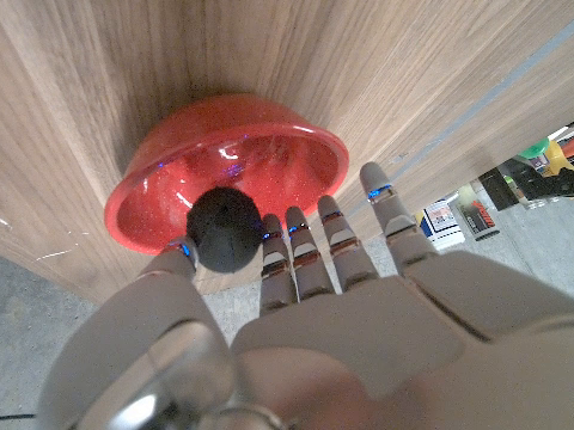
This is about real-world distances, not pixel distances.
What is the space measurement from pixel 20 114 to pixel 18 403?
2.677ft

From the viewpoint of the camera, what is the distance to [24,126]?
12.9 cm

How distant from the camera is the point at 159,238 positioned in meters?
0.195

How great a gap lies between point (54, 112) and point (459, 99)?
0.320 metres

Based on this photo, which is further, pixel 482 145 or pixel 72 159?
pixel 482 145

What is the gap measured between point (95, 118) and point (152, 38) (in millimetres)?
58

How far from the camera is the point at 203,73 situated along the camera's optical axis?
146 mm

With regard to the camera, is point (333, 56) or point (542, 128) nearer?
point (333, 56)

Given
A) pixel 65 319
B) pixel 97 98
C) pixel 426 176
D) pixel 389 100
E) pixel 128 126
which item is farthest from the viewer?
pixel 65 319

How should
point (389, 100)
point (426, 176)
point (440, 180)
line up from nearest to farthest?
point (389, 100) → point (426, 176) → point (440, 180)

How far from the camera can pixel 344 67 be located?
0.597ft

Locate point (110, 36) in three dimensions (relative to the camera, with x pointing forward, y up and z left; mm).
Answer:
(112, 73, 79)

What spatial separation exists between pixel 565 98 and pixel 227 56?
1.357 feet

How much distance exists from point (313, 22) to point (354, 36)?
31 millimetres

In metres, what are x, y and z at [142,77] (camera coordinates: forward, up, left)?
(0.133, 0.066, 0.076)

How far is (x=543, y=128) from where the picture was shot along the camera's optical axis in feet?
1.405

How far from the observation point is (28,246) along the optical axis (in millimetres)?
229

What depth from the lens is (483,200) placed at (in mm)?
1171

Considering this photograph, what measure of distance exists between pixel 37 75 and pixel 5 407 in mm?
853

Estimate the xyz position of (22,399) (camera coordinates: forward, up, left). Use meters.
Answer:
(0.553, -0.415, 0.648)

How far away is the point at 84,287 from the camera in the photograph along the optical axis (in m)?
0.379

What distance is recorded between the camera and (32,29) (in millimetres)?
99

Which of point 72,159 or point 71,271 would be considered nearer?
point 72,159
